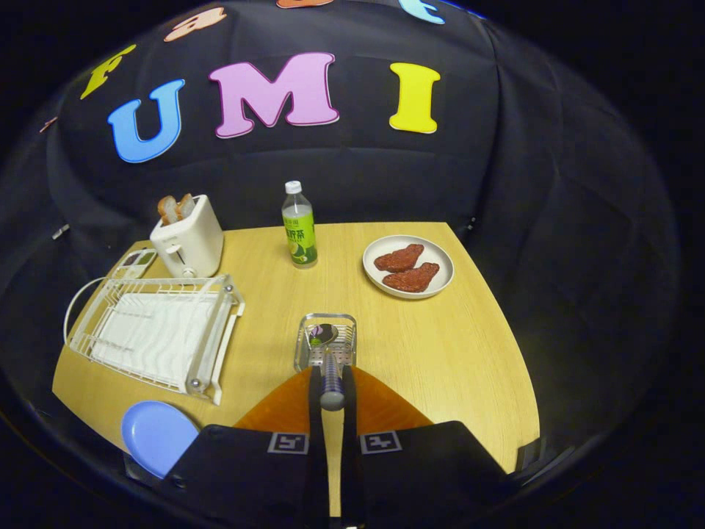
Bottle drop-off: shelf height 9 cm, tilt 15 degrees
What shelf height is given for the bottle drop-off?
The shelf height given is 9 cm.

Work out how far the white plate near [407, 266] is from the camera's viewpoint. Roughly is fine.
Close to 52 centimeters.

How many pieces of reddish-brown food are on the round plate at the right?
Two

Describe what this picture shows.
A gripper reaches over a wooden table holding a toaster, a dish rack, a drink bottle, a plate of food, a blue plate and a small metal basket, with colourful letters on a black cloth behind.

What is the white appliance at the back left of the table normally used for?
Toasting bread

